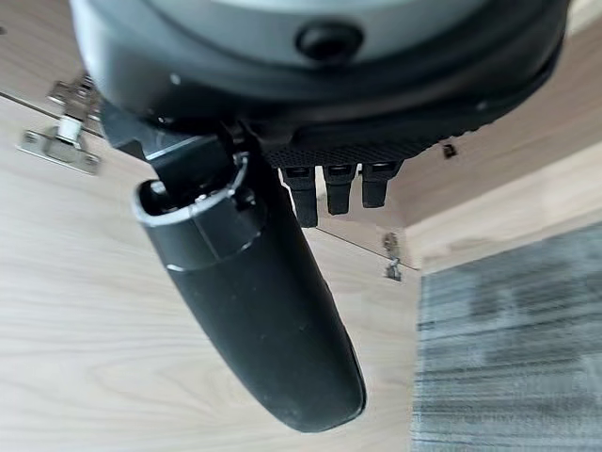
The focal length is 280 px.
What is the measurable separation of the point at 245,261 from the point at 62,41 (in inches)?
16.02

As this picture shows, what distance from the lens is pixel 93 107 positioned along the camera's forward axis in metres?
0.316

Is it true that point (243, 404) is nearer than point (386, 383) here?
Yes

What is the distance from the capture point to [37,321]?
267 mm

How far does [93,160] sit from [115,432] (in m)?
0.285

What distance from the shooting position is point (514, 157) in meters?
0.549

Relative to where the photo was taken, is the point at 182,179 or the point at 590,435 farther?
the point at 590,435

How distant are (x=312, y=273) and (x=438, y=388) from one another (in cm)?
70.4

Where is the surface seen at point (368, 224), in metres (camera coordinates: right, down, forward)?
(0.142, -0.021, 0.592)

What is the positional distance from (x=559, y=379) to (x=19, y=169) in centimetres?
80.5

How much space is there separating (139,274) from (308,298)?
308 mm

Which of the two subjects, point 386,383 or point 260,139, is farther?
point 386,383

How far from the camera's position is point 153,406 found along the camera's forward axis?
318 millimetres

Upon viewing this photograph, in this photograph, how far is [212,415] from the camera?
0.356m

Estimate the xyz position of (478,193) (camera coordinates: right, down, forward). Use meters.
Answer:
(0.366, -0.084, 0.587)

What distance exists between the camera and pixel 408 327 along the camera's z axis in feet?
2.078

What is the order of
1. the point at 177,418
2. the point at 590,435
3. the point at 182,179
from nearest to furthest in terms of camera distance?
the point at 182,179, the point at 177,418, the point at 590,435

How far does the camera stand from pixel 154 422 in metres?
0.317

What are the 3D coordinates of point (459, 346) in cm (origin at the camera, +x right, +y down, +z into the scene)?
(34.3, 23.9, 61.4)

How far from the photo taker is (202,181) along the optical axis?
0.061m

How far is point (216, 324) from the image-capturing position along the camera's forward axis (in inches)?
2.86

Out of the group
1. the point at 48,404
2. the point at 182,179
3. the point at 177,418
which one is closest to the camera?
the point at 182,179

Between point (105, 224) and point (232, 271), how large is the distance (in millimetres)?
311
